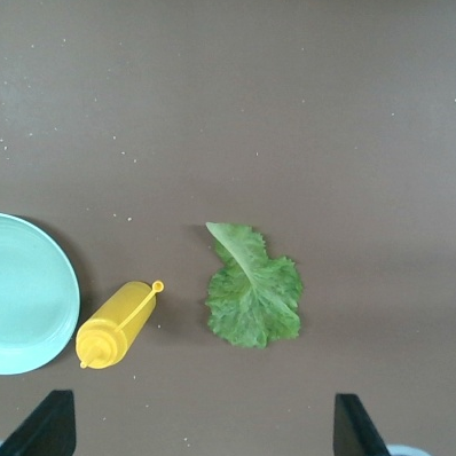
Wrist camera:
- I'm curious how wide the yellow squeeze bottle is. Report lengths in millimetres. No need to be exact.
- about 46 millimetres
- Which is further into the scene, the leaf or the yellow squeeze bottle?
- the leaf
